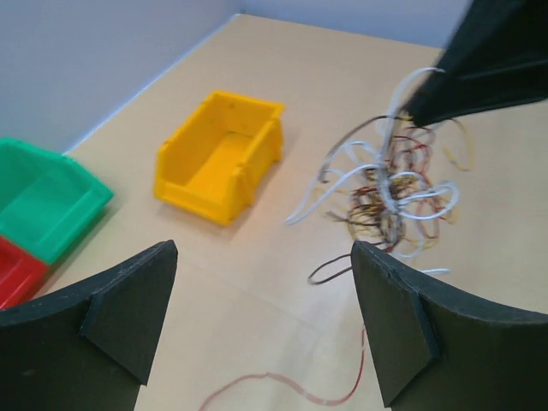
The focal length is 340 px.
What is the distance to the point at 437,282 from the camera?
0.094 metres

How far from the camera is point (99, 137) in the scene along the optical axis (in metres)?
0.576

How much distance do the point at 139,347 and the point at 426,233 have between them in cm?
37.4

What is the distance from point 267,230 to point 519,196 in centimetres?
32.6

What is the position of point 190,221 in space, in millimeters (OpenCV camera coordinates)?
(-115, 15, 450)

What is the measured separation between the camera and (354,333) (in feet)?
1.134

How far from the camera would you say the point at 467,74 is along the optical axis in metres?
0.196

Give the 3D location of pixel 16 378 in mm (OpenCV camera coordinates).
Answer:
(-47, 31, 61)

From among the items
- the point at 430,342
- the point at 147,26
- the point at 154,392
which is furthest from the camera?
the point at 147,26

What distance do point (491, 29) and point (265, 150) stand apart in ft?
0.985

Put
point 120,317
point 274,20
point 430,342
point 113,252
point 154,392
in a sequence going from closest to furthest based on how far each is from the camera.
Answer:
point 430,342 < point 120,317 < point 154,392 < point 113,252 < point 274,20

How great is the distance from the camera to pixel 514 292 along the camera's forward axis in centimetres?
35.4

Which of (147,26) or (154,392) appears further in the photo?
(147,26)

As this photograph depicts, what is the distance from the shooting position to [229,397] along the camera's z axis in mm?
320

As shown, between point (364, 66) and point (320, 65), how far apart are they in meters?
0.082

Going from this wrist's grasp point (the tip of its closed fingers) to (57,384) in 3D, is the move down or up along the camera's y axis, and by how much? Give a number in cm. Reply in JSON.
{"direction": "down", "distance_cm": 2.1}

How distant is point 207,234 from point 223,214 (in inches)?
1.84

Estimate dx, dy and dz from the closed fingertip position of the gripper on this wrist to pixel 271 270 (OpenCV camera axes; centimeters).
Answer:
(-0.1, 5.4, 24.7)

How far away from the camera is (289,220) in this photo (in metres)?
0.435

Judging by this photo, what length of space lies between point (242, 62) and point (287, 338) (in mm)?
549

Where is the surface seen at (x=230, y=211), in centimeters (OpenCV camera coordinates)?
(-5.6, 0.2, 41.4)

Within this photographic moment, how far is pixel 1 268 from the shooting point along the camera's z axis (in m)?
0.428

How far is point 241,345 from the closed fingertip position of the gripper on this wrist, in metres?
0.237

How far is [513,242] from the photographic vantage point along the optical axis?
38.8 cm

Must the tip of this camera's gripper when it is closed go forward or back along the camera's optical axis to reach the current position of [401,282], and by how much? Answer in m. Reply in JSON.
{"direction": "back", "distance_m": 0.055}

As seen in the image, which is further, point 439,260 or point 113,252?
point 113,252

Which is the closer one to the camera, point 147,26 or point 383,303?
point 383,303
